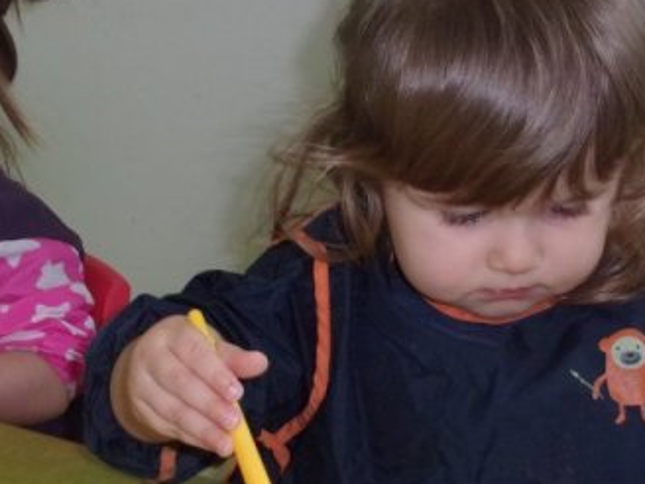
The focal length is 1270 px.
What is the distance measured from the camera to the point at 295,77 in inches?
74.0

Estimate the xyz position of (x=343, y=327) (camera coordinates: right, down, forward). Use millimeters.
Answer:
(16, 67, 987)

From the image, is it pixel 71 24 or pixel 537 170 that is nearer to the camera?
pixel 537 170

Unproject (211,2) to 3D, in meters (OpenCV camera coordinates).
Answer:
(-0.16, -0.35, 1.91)

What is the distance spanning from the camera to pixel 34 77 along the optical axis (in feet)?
6.95

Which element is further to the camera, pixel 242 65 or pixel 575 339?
pixel 242 65

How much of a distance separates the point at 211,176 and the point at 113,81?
0.22 meters

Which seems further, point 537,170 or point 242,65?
point 242,65

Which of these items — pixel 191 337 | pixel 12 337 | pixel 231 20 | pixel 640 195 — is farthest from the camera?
pixel 231 20

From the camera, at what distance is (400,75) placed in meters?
0.83

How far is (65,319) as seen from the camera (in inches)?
46.5

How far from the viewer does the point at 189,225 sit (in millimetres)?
2036

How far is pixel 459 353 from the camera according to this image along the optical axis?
3.17 ft

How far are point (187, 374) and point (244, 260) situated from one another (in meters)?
1.30

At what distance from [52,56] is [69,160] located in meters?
0.17

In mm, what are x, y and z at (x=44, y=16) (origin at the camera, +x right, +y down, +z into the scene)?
(-448, -362, 2077)

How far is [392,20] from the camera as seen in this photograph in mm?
842

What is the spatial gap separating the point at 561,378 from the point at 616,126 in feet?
0.71

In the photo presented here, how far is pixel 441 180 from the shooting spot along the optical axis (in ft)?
2.67

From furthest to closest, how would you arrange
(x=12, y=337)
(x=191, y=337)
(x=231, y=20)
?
(x=231, y=20)
(x=12, y=337)
(x=191, y=337)

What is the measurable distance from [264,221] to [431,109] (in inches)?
41.8

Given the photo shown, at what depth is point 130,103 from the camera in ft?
6.64

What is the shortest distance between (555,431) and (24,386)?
1.55 feet
